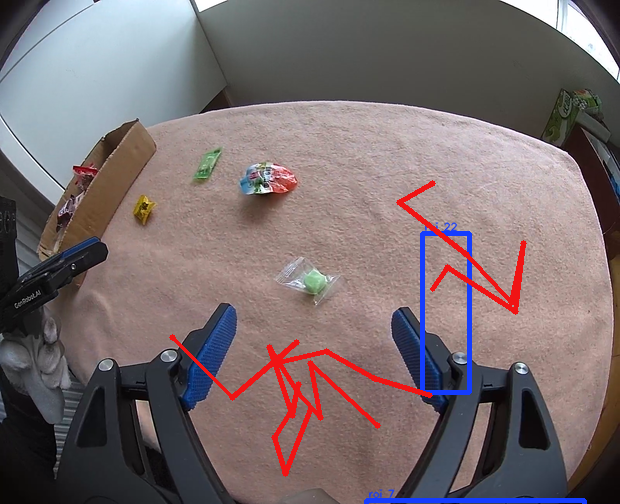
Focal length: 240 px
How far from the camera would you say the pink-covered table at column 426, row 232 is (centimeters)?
16.0 centimetres

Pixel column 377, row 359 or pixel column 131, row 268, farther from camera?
pixel column 131, row 268

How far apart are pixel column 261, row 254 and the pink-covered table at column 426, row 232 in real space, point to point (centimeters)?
12.5 centimetres

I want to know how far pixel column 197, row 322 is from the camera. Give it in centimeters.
15.9 centimetres

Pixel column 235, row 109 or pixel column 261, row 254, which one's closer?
pixel column 261, row 254

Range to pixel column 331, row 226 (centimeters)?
17.8 centimetres

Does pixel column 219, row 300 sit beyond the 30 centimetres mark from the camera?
no

